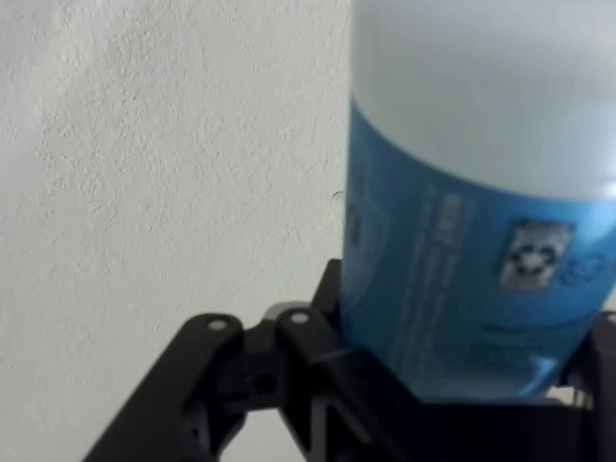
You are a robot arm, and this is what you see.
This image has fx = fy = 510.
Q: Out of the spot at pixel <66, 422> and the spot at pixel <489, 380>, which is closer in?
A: the spot at pixel <489, 380>
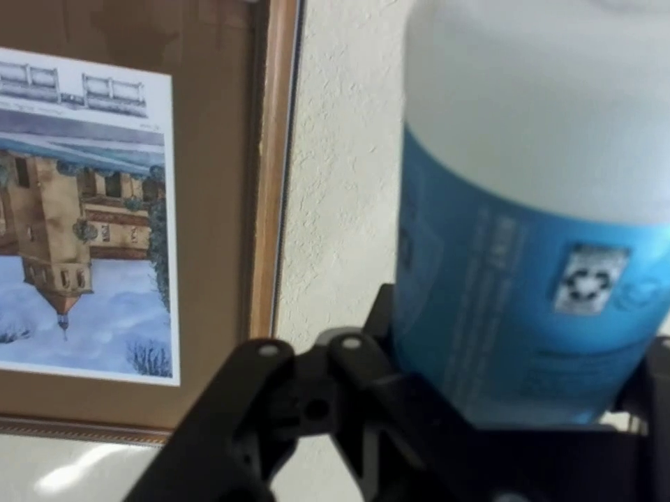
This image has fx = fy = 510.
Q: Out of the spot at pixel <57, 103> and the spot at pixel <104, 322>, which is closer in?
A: the spot at pixel <57, 103>
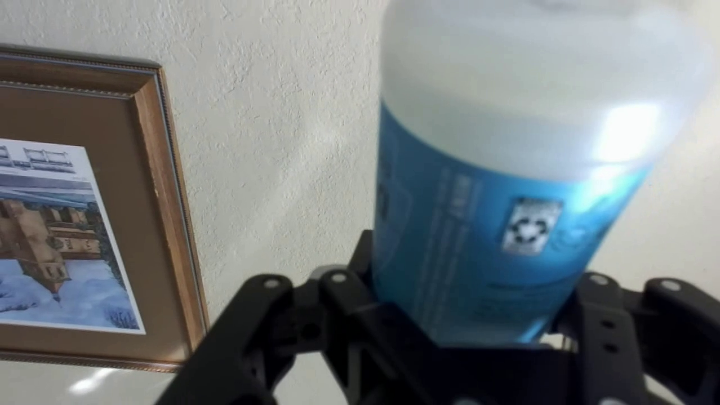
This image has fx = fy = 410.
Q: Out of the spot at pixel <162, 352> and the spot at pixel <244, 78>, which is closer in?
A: the spot at pixel <244, 78>
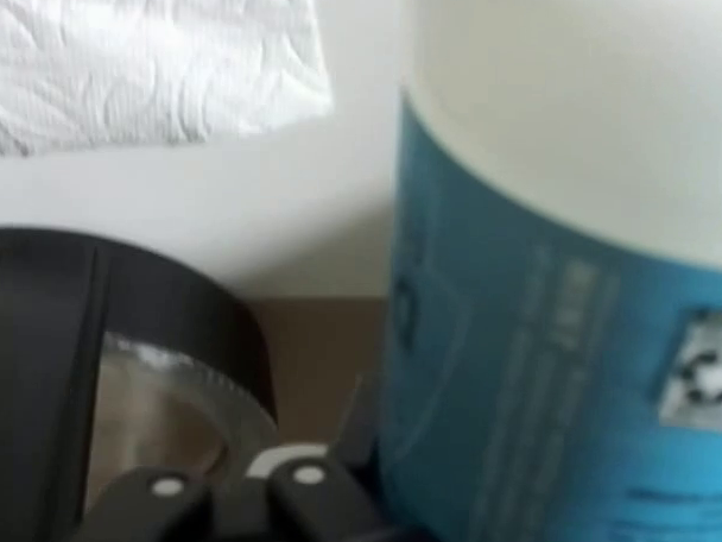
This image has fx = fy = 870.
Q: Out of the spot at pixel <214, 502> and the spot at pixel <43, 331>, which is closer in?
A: the spot at pixel <214, 502>
